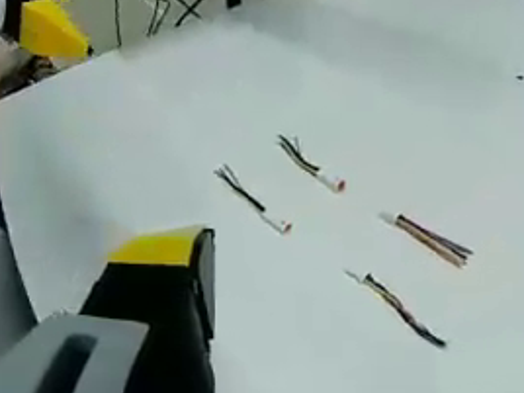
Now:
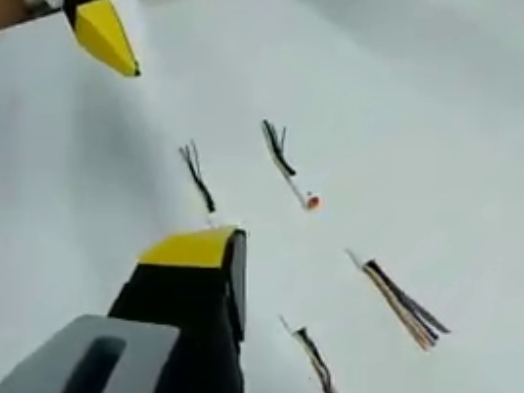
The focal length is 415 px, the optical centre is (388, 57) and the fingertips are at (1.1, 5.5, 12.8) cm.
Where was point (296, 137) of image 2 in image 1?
[307, 142]
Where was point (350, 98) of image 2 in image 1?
[340, 106]
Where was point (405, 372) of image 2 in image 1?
[452, 286]
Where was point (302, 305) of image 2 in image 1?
[357, 259]
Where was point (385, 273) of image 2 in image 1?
[413, 222]
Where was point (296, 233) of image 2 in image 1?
[332, 211]
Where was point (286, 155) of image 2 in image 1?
[305, 156]
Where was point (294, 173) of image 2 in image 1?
[317, 168]
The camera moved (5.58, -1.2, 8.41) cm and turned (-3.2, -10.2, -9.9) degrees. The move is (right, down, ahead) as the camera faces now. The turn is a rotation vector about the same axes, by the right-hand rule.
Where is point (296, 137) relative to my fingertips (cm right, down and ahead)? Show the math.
In image 1: (307, 142)
Lens distortion: small
Corrected for the turn = (307, 142) rotated by (3.2, 10.2, 9.9) degrees = (371, 108)
Shift in x = 371 - 296 = 75 px
Pixels from centre = 371 - 388 = -17 px
Depth = (focal length · move right - pixels from centre · move ahead) / shift = (415 · 5.58 - (-17) · 8.41) / 75 = (2315.7 - (-142.97)) / 75 = 2458.67 / 75 = 32.8 cm
Right of the camera ≈ -7.5 cm
Down from the camera ≈ 6.6 cm
From the fingertips = (right, down, depth) - fingertips = (-7.5, 6.6, 32.8) - (1.1, 5.5, 12.8) = (-8.6, 1.1, 20.0) cm
If I closed now, would that point be between the fingertips? no
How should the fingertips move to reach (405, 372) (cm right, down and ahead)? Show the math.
In image 1: (452, 286)
Lens distortion: too large to triangulate
Estimated depth ≈ 17.8 cm
Right of the camera ≈ 0.9 cm
Down from the camera ≈ 17.2 cm
From the fingertips = (right, down, depth) - fingertips = (0.9, 17.2, 17.8) - (1.1, 5.5, 12.8) = (-0.2, 11.7, 5.0) cm
If I closed now, would that point be between the fingertips? no
